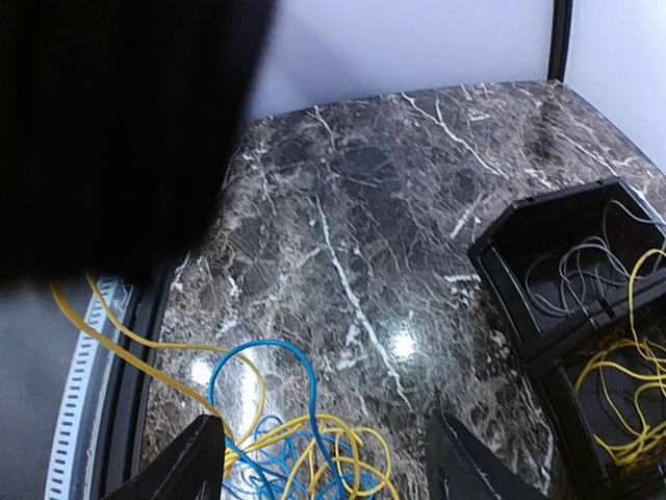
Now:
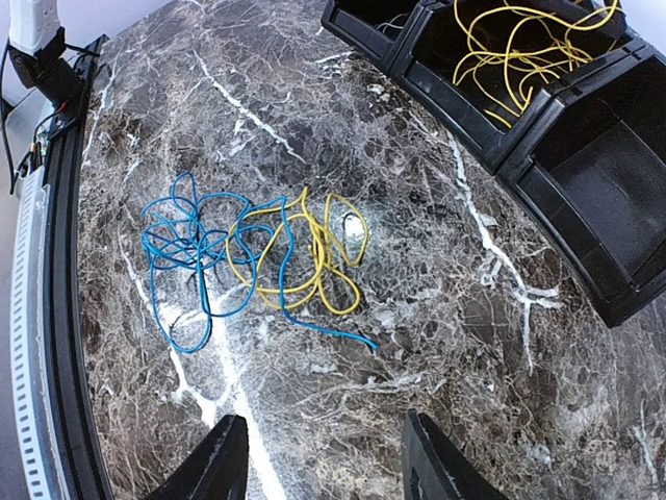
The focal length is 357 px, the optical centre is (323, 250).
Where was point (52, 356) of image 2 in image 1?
[101, 476]
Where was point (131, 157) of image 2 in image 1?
[229, 311]
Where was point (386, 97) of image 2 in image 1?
[506, 353]
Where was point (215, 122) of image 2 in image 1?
[328, 316]
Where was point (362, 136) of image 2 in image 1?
[472, 397]
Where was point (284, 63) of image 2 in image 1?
[412, 265]
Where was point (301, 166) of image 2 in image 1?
[406, 412]
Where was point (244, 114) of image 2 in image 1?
[360, 320]
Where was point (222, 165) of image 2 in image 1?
[327, 376]
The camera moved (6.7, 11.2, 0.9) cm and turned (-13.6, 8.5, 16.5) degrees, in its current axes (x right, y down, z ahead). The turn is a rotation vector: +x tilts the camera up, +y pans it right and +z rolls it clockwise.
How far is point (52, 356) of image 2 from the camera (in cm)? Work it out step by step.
Match in image 1: (101, 476)
Lens distortion: too large to triangulate
Depth by eye ≈ 26.0 cm
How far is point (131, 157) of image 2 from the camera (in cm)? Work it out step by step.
Match in image 1: (229, 311)
Lens distortion: too large to triangulate
Depth by eye ≈ 33.4 cm
